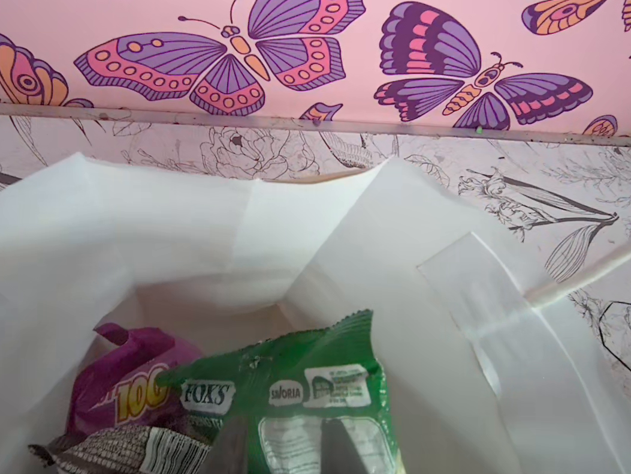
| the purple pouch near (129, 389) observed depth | 0.214 metres |
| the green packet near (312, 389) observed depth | 0.149 metres |
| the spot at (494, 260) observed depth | 0.160 metres |
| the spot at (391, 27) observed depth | 0.458 metres |
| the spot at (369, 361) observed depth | 0.135 metres |
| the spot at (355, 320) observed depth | 0.146 metres |
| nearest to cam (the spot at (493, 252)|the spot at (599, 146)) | the spot at (493, 252) |
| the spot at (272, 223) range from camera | 0.177 metres |
